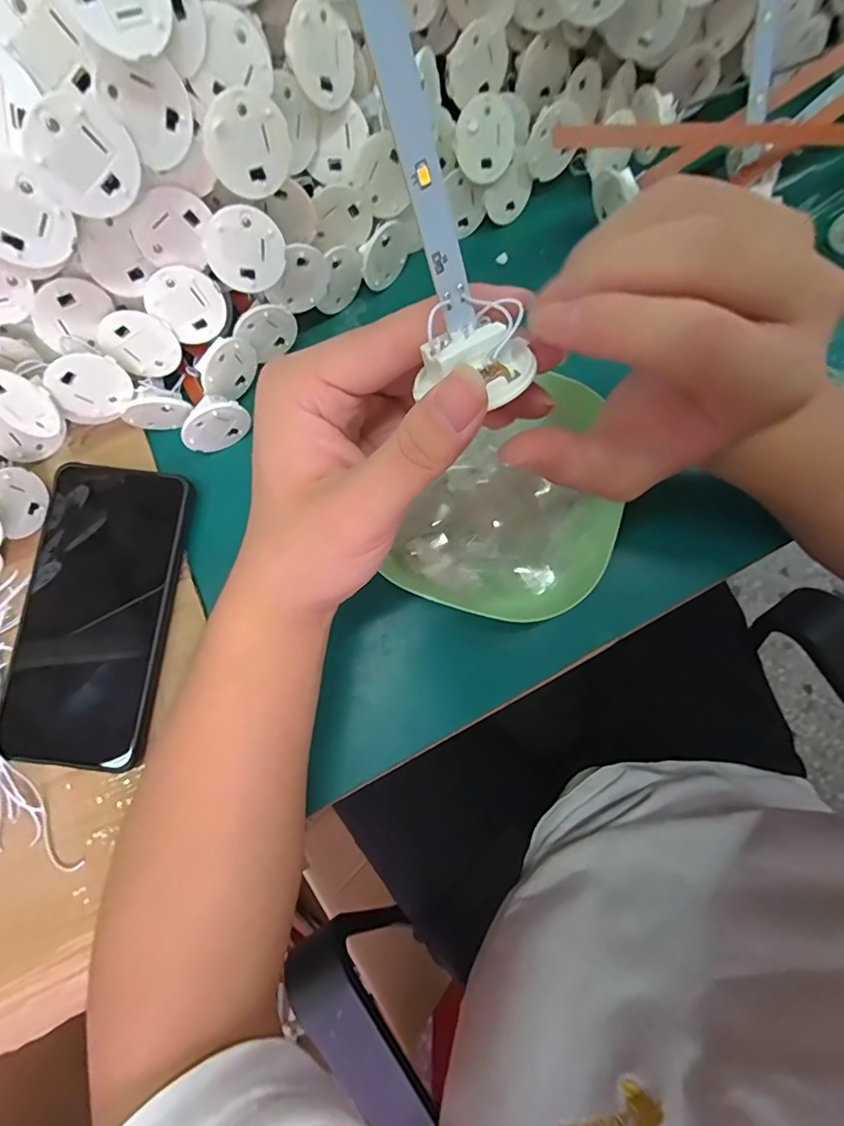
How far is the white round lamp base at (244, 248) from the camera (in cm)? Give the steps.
Edges: (244, 204), (244, 293)
True size ≈ 4.5 cm
Size in pixels = 293 - 204 = 89 px
Focal length ≈ 500 px
Distance from the camera = focal length · true size / size in pixels = 500 · 4.5 / 89 = 25.3 cm
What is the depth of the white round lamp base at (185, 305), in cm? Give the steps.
Edges: (144, 305), (227, 305)
True size ≈ 4.4 cm
Size in pixels = 227 - 144 = 83 px
Distance from the camera = focal length · true size / size in pixels = 500 · 4.4 / 83 = 26.5 cm
